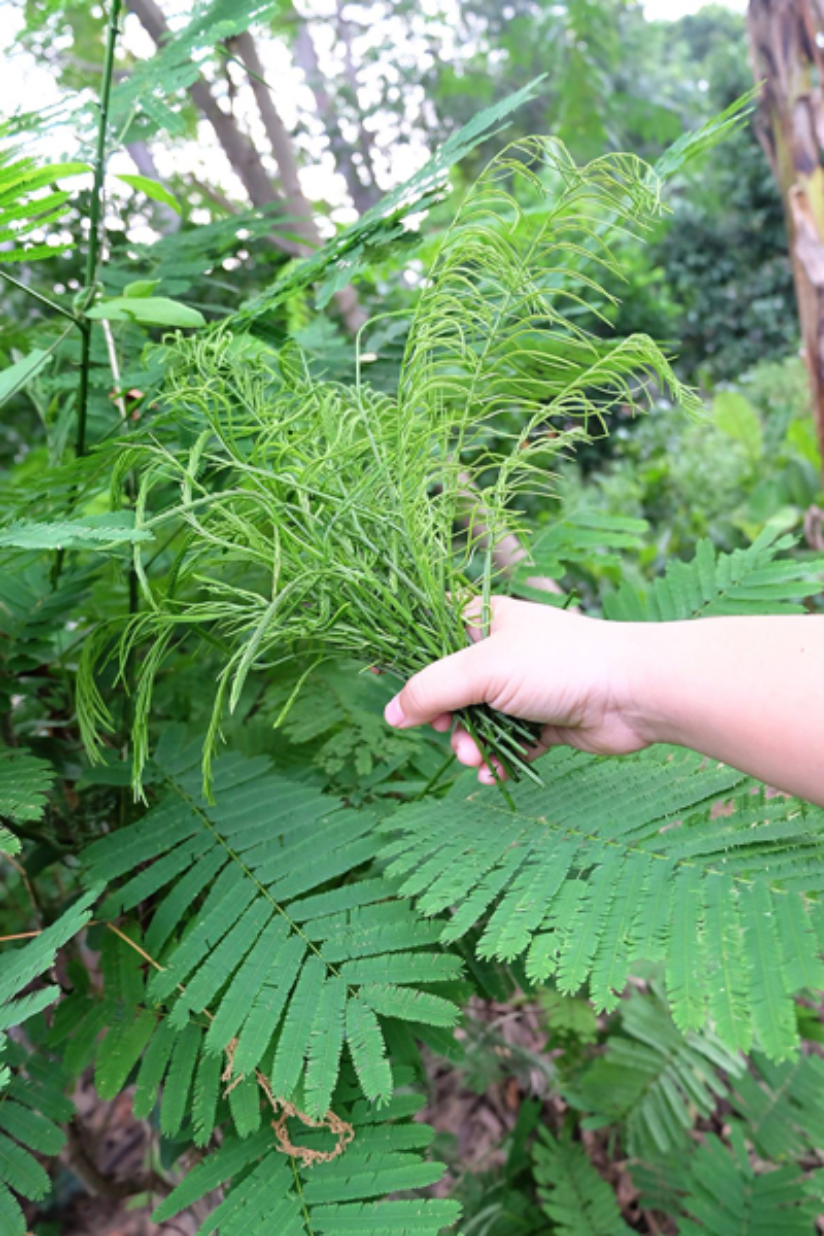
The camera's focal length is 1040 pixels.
<question>Planning a pinch grasp: is the plant sprig narrower than the 46 centimeters finger gap? (yes/no)</question>
<answer>Yes</answer>
<question>what's the real distance the fern-like leaf near column 260, row 946 to the plant sprig near column 390, row 466
No need to be exact.</question>
<answer>24 centimeters</answer>
<question>What's the actual width across the fern-like leaf near column 260, row 946? No need to be exact.</question>
<answer>17 centimeters</answer>
<question>Sanity check: how long is the plant sprig really? No need to be exact.</question>
<answer>40 centimeters</answer>
